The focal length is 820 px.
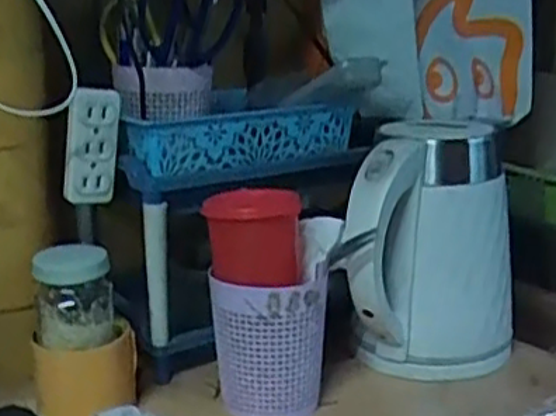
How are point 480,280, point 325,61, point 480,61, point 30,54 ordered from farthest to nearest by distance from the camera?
point 480,61 → point 325,61 → point 480,280 → point 30,54

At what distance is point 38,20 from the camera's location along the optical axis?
25.55 inches

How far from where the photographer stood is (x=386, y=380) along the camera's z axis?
28.59 inches

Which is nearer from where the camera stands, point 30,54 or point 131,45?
point 30,54

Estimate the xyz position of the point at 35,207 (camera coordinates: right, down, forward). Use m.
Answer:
(-0.209, -0.001, 0.700)

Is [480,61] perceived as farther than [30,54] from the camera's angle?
Yes

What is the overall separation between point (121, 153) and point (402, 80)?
29.1 centimetres

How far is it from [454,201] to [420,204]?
30mm

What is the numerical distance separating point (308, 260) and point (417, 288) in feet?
0.34

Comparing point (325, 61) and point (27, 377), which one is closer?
point (27, 377)

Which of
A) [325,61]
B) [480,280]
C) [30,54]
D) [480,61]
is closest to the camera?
[30,54]

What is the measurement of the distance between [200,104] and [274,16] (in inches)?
4.59

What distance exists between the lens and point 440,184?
70.8 centimetres

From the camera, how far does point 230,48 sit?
81.9 centimetres

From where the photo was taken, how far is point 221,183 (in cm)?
73.8

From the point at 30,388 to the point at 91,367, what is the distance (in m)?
0.06

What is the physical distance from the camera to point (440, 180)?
0.71 m

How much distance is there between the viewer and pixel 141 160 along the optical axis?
701 millimetres

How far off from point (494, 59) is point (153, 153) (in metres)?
0.50

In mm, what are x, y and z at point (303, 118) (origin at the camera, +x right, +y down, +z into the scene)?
(24, -84, 778)

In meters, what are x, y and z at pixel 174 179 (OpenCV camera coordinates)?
(-0.090, -0.025, 0.710)

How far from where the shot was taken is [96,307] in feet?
2.13

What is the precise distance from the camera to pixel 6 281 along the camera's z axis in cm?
70.8
